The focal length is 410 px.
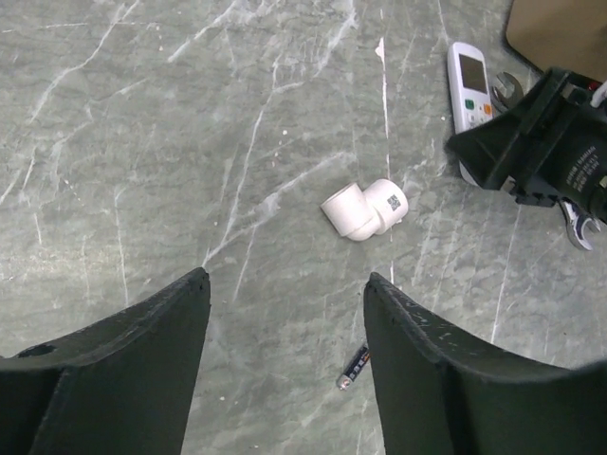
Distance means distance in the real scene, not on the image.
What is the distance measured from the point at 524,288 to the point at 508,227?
6.6cm

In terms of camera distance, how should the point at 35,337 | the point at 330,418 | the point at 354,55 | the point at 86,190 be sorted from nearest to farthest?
the point at 35,337 < the point at 86,190 < the point at 330,418 < the point at 354,55

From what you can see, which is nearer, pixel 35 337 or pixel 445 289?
pixel 35 337

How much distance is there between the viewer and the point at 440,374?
0.243 feet

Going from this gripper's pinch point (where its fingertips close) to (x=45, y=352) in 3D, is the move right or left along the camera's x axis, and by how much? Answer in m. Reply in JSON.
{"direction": "left", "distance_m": 0.043}

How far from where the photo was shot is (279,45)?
344 millimetres

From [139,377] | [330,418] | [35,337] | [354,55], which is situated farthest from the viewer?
[354,55]

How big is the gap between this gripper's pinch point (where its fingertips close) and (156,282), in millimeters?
165

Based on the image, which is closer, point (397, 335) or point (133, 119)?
point (397, 335)

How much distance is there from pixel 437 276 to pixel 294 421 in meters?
0.181

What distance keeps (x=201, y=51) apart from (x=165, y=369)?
10.80 inches

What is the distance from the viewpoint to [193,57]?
313 mm

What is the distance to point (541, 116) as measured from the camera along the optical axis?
29.4cm

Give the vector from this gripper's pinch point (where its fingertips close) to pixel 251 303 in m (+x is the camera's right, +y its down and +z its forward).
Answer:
(-0.033, 0.039, 0.158)

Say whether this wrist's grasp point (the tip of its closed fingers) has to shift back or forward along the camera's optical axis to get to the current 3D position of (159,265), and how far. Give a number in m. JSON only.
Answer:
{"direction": "forward", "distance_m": 0.135}

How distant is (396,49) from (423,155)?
10.6cm

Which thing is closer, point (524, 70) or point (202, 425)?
point (202, 425)

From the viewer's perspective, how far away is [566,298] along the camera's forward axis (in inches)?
17.64

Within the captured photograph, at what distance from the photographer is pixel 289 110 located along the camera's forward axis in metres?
0.340

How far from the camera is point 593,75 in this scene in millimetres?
447

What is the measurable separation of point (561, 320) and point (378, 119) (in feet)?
0.975

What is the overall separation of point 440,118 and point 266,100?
18.2 centimetres

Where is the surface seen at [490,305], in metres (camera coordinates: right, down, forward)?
(0.185, 0.077, 0.402)

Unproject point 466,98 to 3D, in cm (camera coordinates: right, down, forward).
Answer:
(15.6, -12.4, 39.1)

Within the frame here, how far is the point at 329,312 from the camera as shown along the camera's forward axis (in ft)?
1.087

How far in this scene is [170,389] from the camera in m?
0.112

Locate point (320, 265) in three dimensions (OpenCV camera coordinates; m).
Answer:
(0.014, 0.031, 0.333)
